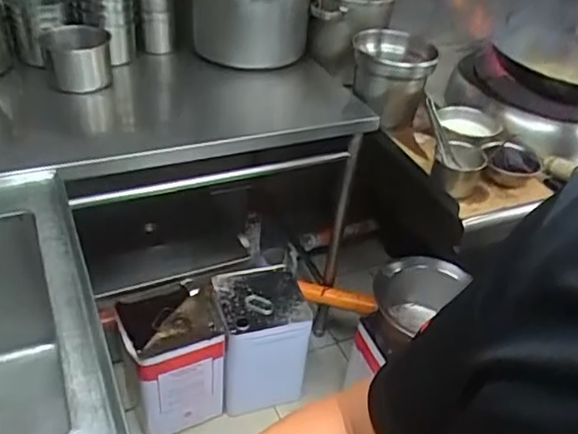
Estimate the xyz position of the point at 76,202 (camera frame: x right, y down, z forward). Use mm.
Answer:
(-468, -33, 1303)

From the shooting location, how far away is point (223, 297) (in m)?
1.606

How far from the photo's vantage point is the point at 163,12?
1662 mm

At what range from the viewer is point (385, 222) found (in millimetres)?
1770

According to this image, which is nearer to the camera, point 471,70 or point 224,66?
point 224,66

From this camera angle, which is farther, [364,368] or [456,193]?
[364,368]

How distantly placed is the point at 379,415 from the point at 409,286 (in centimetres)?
118.9

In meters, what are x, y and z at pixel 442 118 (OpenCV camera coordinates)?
(0.406, -0.260, 1.546)

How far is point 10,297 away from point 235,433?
78.4cm

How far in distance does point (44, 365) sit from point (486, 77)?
1.427 m

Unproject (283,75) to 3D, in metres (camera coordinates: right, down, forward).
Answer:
(-0.015, -0.422, 1.758)

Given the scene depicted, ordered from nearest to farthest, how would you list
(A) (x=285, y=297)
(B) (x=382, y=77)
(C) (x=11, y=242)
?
(C) (x=11, y=242) → (B) (x=382, y=77) → (A) (x=285, y=297)

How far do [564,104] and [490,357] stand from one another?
1594 millimetres

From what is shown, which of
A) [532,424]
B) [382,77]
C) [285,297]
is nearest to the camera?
[532,424]

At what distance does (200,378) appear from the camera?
152.8 cm

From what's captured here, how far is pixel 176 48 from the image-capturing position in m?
1.526

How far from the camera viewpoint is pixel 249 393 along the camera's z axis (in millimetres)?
1668

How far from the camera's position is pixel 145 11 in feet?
5.449

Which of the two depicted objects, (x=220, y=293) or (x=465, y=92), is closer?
(x=220, y=293)

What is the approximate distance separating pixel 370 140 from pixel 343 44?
0.415 m

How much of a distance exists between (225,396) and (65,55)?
3.283 ft

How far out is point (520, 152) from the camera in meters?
1.317

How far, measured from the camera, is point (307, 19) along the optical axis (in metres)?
1.614
